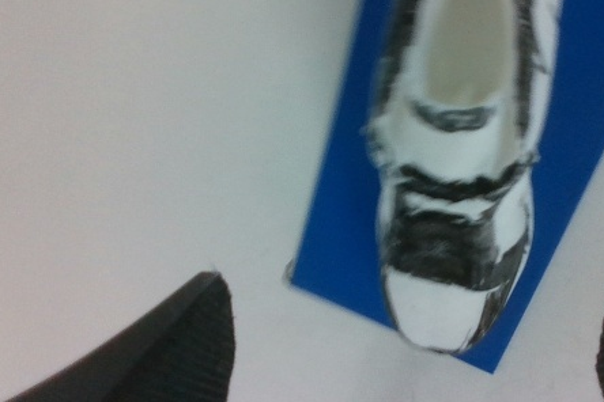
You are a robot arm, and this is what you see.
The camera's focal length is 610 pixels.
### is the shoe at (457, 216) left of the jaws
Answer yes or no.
no

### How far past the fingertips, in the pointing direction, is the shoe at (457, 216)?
7.3 cm from the fingertips.

